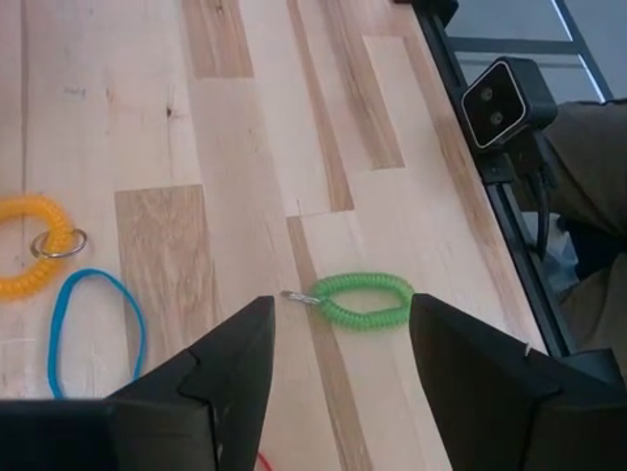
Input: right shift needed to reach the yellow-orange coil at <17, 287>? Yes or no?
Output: no
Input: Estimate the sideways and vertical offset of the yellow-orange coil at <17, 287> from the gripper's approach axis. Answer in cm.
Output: left: 15; down: 3
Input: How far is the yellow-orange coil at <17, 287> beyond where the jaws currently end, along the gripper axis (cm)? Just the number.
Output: 8
